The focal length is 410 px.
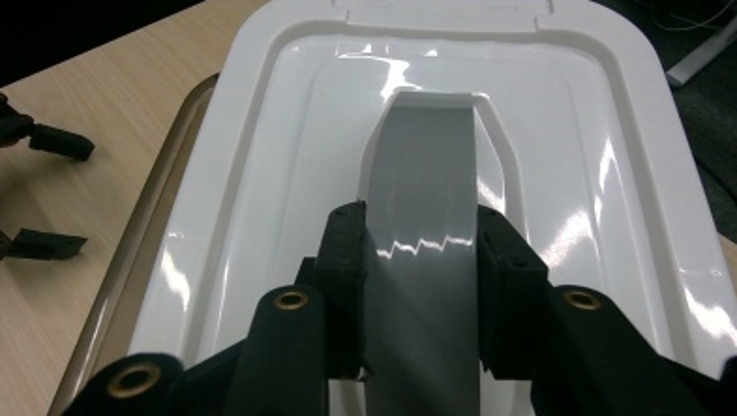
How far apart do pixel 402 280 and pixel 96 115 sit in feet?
1.351

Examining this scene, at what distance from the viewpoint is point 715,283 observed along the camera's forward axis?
0.339 feet

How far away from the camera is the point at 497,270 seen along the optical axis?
7.5cm

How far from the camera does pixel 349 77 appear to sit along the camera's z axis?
0.170 m

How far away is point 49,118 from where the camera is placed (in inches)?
14.97

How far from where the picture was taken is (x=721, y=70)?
1.454 m

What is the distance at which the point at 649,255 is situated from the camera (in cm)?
12.3

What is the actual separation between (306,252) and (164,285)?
4.4 centimetres

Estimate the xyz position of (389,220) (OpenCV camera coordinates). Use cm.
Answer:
(0.5, 0.3, 9.1)

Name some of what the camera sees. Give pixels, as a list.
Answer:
- grey handle (421, 208)

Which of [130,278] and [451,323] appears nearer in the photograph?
[451,323]

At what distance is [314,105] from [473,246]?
0.107 metres

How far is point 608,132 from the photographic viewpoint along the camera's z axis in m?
0.151

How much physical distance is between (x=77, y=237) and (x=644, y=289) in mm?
347

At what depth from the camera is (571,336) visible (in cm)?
6.1

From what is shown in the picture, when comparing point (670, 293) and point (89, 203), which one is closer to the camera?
point (670, 293)

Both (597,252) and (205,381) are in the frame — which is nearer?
(205,381)

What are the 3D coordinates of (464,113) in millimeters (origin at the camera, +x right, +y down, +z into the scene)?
(27, -26, 113)
